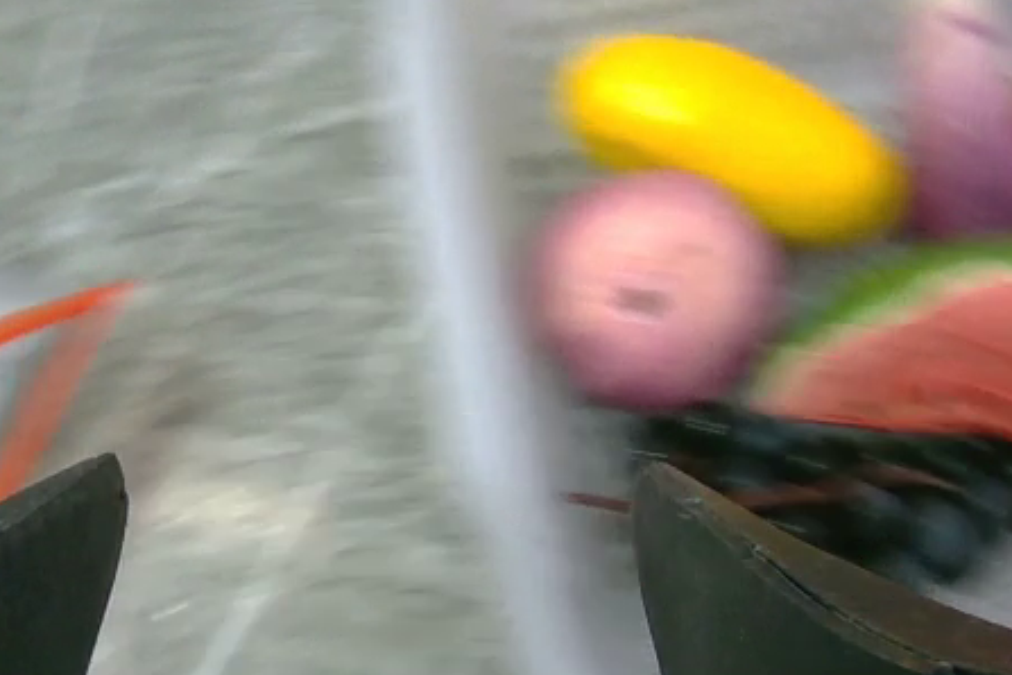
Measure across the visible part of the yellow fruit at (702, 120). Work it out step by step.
Actual span ~ 12.4 cm
Edge pixels: (566, 64), (905, 204)
Apparent span = sqrt((905 - 566)**2 + (204 - 64)**2) = 367 px
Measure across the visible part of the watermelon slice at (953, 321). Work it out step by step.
Actual span ~ 5.9 cm
Edge pixels: (931, 432), (970, 241)
Apparent span = sqrt((970 - 931)**2 + (432 - 241)**2) = 195 px
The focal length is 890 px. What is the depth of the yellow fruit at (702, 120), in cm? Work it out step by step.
Distance from the camera = focal length * actual span / apparent span = 890 * 12.4 / 367 = 30.1 cm
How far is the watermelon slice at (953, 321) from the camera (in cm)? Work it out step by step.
Distance from the camera = focal length * actual span / apparent span = 890 * 5.9 / 195 = 26.9 cm
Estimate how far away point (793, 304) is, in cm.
32.3
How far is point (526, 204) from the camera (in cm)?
34.7
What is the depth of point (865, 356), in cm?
27.2
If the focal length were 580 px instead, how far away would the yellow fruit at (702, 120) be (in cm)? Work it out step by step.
Distance from the camera = focal length * actual span / apparent span = 580 * 12.4 / 367 = 19.6 cm
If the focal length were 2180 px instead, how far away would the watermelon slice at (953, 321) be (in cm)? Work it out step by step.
Distance from the camera = focal length * actual span / apparent span = 2180 * 5.9 / 195 = 66.0 cm
